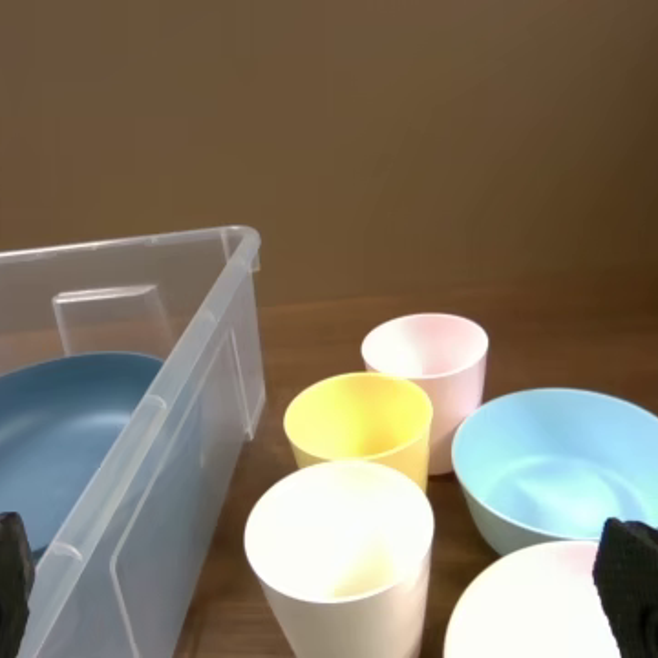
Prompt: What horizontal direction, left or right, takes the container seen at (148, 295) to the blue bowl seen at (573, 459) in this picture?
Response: right

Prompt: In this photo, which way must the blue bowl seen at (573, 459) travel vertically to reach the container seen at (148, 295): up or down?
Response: up

